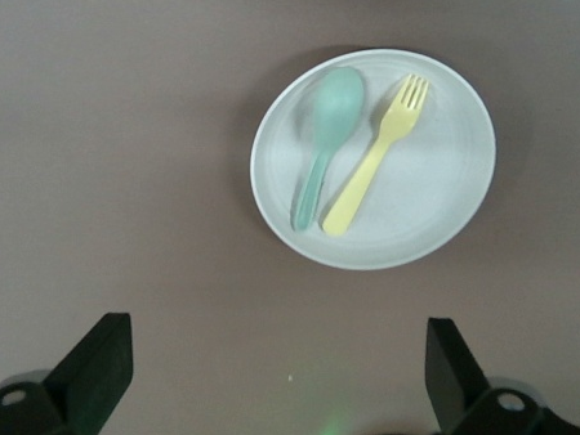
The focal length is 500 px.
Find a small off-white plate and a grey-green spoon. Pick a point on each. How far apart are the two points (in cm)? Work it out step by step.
Small off-white plate: at (437, 184), depth ≈ 44.2 cm
Grey-green spoon: at (326, 144), depth ≈ 40.5 cm
Offset across the image ≈ 10.5 cm
Depth offset = 44.2 - 40.5 = 3.7 cm
Straight-line distance = √(offset across the image² + depth offset²) = √(10.5² + 3.7²) = 11.1 cm
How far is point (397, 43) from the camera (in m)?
0.389
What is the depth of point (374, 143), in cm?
41.9
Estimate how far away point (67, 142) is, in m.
0.405
